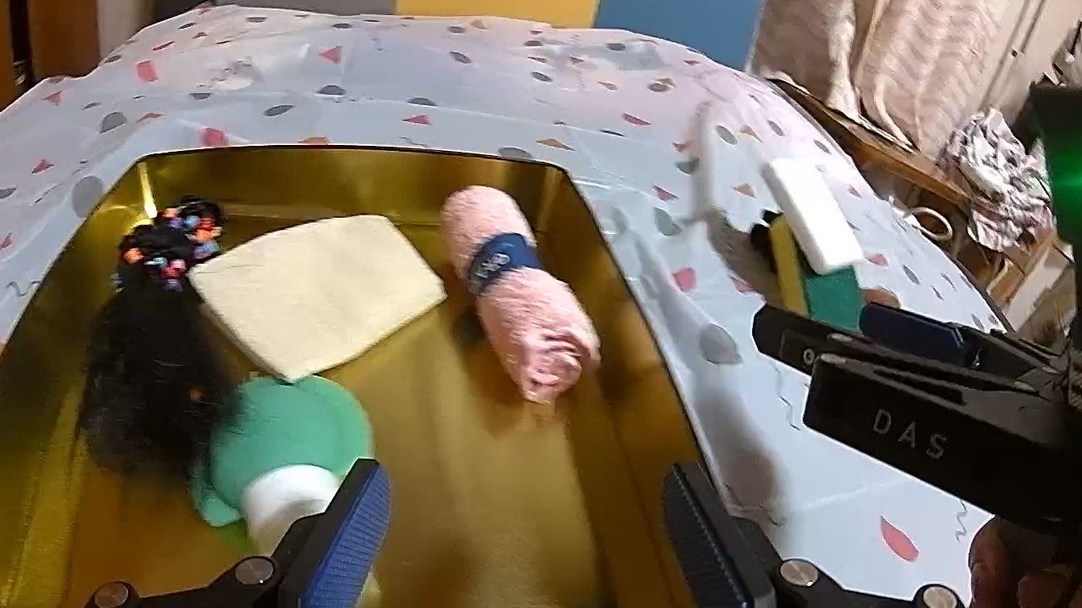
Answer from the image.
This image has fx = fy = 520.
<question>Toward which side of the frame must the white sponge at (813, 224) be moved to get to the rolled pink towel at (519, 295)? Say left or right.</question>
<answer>left</answer>
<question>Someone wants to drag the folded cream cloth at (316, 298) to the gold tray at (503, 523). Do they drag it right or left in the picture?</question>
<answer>right</answer>
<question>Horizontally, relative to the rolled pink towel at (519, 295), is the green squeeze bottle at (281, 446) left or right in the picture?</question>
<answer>left</answer>
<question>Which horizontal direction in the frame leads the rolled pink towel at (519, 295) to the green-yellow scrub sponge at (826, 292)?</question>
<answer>right</answer>
